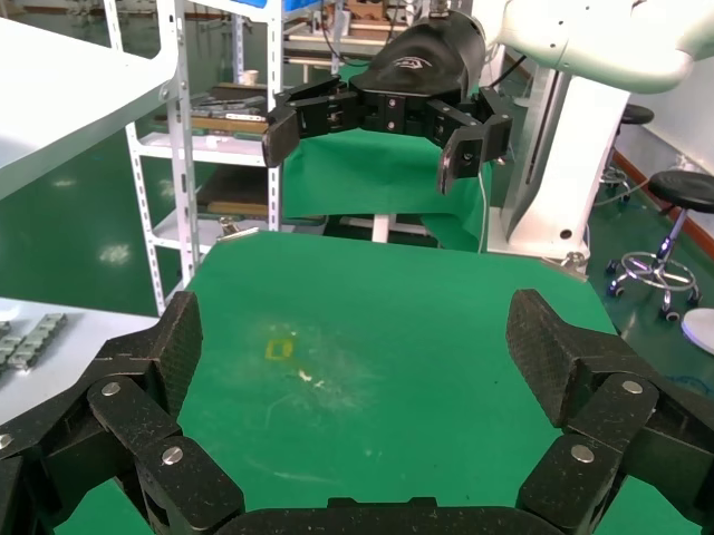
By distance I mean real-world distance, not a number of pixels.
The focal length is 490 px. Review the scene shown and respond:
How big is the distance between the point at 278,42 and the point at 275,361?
84.4 centimetres

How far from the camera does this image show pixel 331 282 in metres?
0.683

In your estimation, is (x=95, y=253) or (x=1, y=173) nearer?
(x=1, y=173)

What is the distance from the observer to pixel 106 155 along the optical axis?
9.973 ft

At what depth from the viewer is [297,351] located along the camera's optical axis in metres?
0.562

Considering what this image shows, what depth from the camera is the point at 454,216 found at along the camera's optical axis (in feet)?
4.522

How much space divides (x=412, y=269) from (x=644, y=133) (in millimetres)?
3204

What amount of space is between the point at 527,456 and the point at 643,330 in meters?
1.902

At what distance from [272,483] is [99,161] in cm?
310.6

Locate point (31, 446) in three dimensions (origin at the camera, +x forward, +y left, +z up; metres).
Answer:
(0.085, 0.061, -0.034)

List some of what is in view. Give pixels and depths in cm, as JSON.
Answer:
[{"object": "black round stool", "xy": [696, 192], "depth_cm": 201.8}, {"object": "glossy green floor", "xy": [68, 241], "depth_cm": 215.7}]

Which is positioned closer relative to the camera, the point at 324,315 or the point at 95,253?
the point at 324,315

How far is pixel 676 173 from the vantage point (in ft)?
7.131

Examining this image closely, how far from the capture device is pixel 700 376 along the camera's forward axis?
188.9 centimetres

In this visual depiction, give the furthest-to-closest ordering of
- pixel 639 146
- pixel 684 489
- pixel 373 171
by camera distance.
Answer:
pixel 639 146, pixel 373 171, pixel 684 489

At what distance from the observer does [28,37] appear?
50.2 cm

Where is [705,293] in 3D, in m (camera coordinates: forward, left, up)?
(2.345, -1.597, -0.122)

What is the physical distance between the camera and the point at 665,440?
0.328 feet
